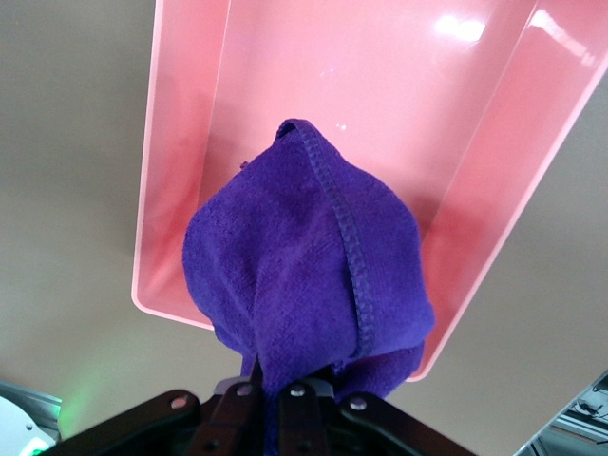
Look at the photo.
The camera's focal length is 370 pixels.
the surface at x=377, y=237 range from camera	140 mm
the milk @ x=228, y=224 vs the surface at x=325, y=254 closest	No milk visible
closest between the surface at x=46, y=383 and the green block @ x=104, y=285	Can't see any green block
pink bin (x, y)	x=380, y=95
estimated 3D distance, the surface at x=502, y=314 to the surface at x=142, y=186	365 mm
